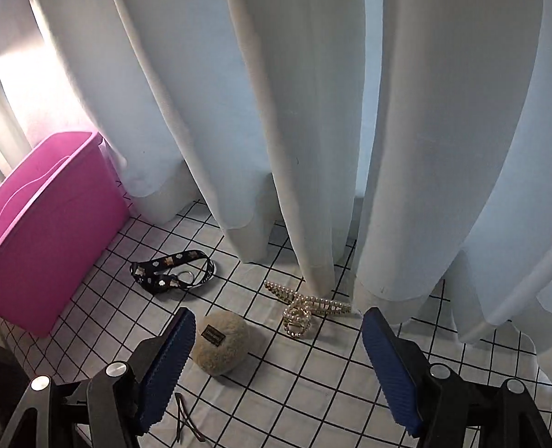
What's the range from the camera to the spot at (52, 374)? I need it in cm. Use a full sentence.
The spot at (52, 374) is at a depth of 29.3 cm.
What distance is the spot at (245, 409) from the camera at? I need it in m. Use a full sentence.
From the viewpoint of this photo, the spot at (245, 409) is 0.260 m away.
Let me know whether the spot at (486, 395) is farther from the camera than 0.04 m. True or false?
true
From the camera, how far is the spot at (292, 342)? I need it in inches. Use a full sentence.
The distance between the lens and the spot at (292, 342) is 12.1 in.
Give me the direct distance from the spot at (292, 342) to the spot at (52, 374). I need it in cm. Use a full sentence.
Between the spot at (292, 342) and the spot at (52, 374), the distance is 38.4 cm.
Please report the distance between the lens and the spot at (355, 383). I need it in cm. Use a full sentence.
Looking through the camera, the spot at (355, 383) is about 26.4 cm away.
